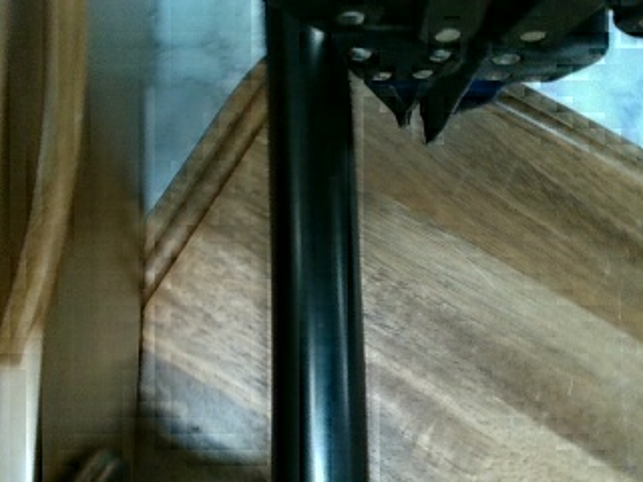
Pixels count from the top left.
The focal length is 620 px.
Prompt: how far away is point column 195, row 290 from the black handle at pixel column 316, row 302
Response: About 7.7 cm.

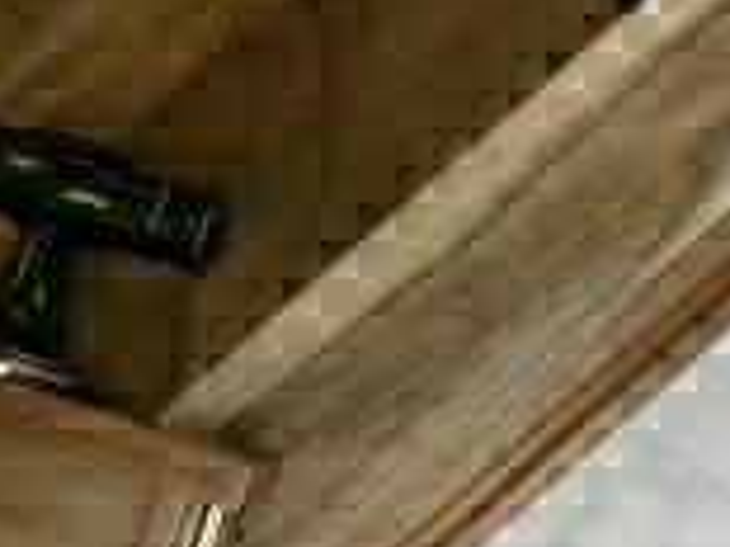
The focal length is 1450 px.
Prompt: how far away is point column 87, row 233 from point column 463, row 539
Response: About 14.4 cm.

